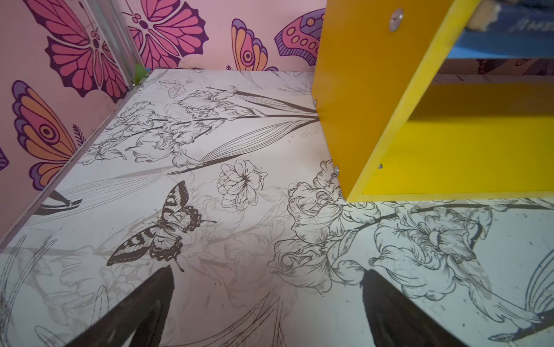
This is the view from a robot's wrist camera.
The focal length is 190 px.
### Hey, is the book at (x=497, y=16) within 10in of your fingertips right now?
Yes.

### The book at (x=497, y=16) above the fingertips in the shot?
Yes.

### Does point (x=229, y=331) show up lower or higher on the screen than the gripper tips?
Lower.

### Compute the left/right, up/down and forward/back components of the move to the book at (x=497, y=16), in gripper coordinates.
Right 3.7in, up 4.1in, forward 1.3in.

